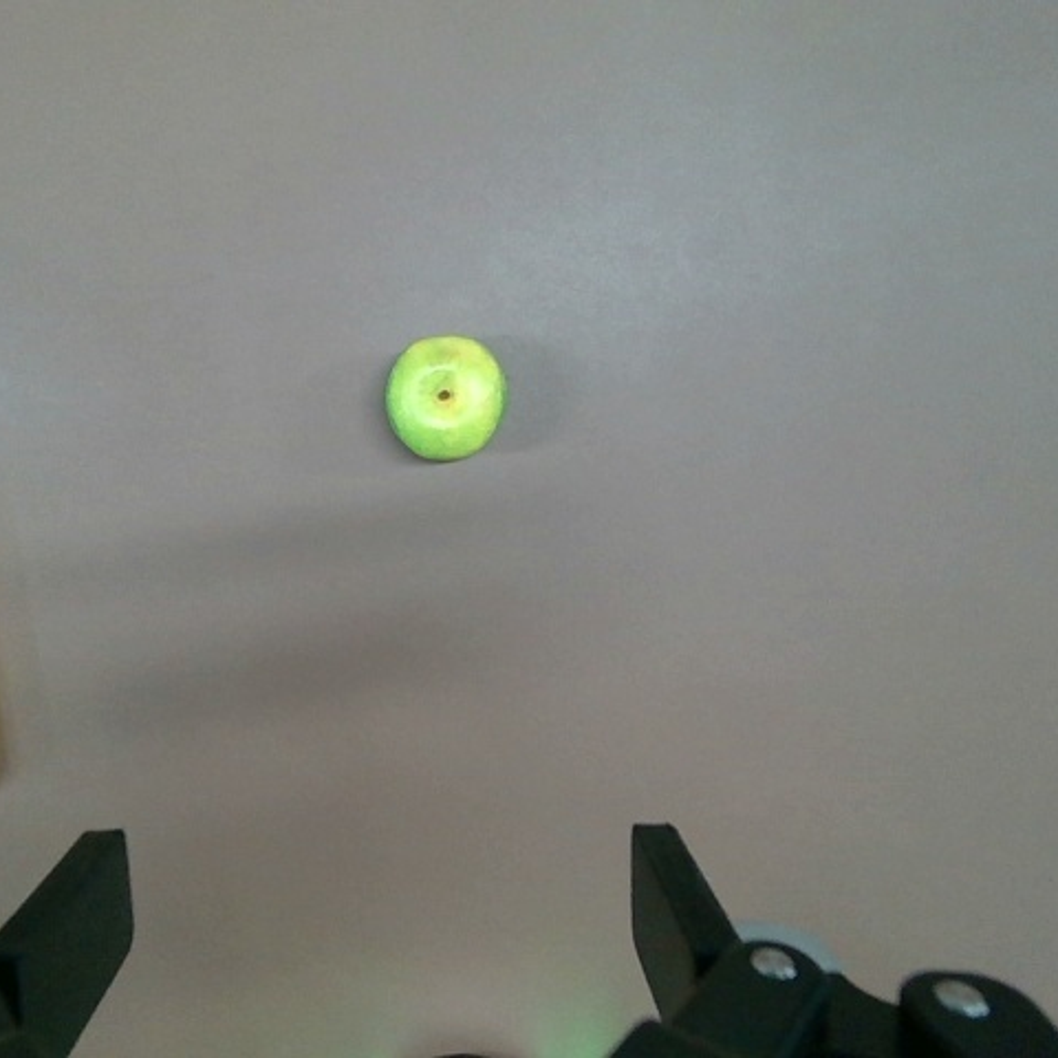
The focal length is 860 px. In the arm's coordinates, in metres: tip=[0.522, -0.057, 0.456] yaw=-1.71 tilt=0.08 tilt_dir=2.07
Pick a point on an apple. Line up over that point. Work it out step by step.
Apple: at (444, 380)
Spot straight below the gripper: (458, 510)
Error right in the image: about -0.007 m
Error up in the image: about 0.092 m
Image right, in the arm's axes = (cos(yaw), sin(yaw)) = (cos(-1.71), sin(-1.71)) = (-0.139, -0.990)
Image up, in the arm's axes = (-sin(yaw), cos(yaw)) = (0.990, -0.139)
Move = error right * image right + error up * image up = -0.007 * (-0.139, -0.990) + 0.092 * (0.990, -0.139) = (0.092, -0.006) m
New position = tip + move = (0.522, -0.057) + (0.092, -0.006) = (0.614, -0.063) m
Length of the move = sqrt(0.092^2 + (-0.006)^2) = 0.092 m
Already lined up (within 0.02 m)? 0.092 >= 0.02, so no
